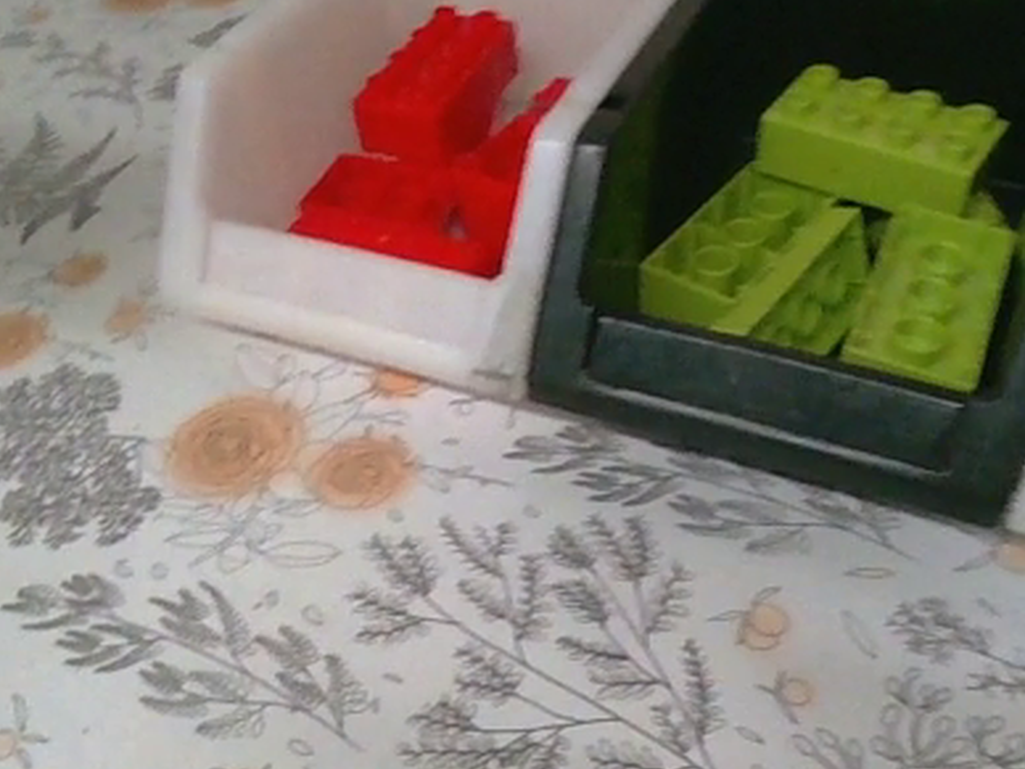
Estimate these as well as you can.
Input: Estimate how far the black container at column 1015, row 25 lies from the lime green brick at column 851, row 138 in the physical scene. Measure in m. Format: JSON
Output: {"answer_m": 0.063}
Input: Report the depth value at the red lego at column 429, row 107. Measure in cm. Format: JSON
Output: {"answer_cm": 33.2}
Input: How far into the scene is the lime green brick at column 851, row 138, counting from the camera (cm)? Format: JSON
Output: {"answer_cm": 29.9}
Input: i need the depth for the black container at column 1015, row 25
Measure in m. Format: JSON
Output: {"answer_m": 0.304}
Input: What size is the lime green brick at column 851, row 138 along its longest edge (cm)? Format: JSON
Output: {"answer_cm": 6.4}
